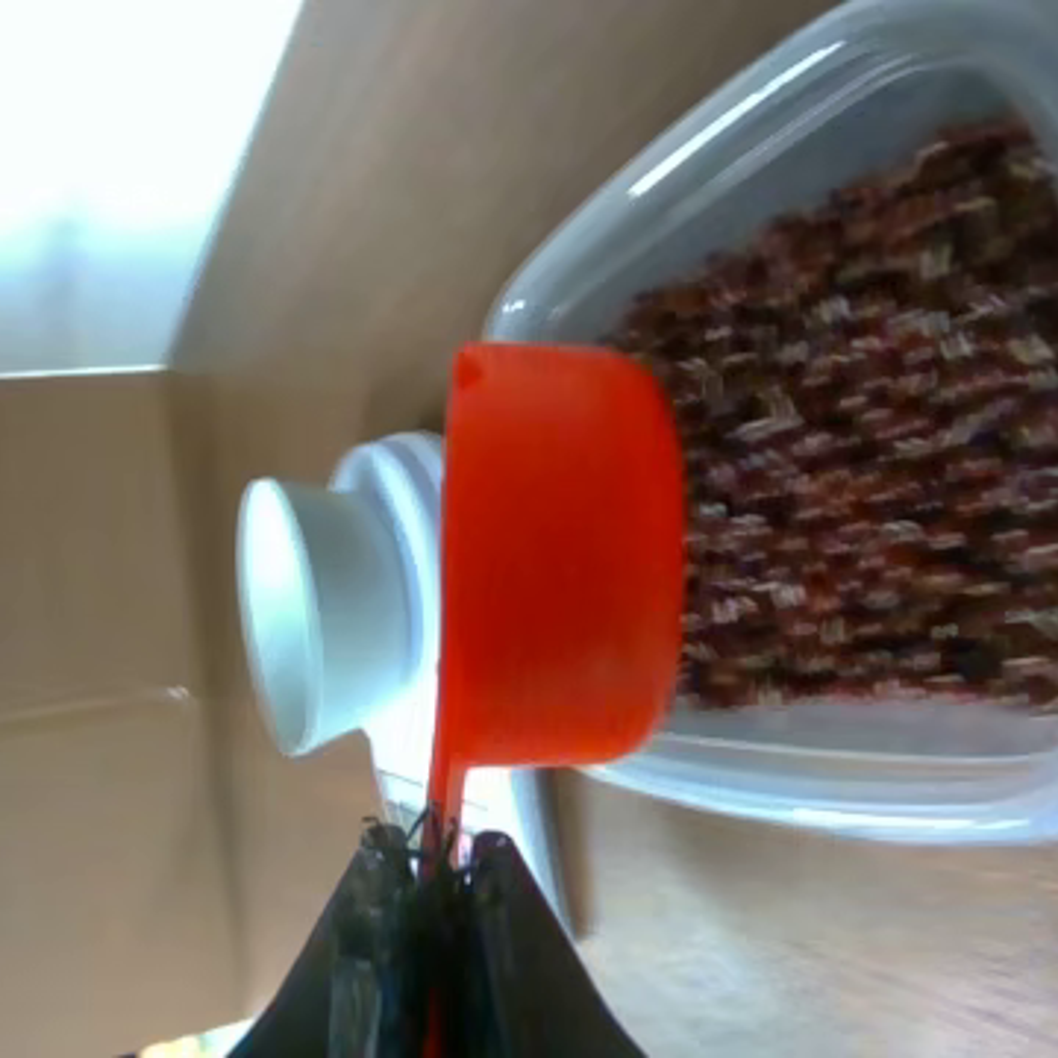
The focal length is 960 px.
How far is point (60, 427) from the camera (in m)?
1.178
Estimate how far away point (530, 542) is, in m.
0.101
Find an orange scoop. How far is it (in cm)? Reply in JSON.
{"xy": [565, 501], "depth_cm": 10.2}
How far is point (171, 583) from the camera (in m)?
1.191
